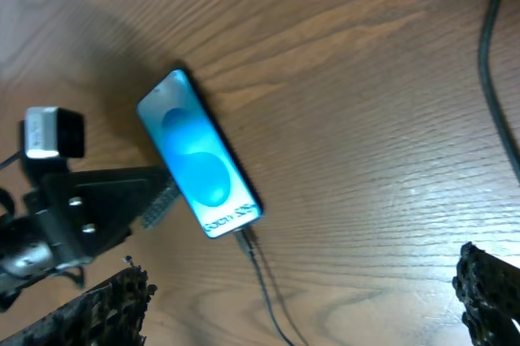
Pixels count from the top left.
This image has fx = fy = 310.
<question>Can you tell me the distance from the gripper's fingers to the phone at (186, 135)?</question>
<answer>0.238 m</answer>
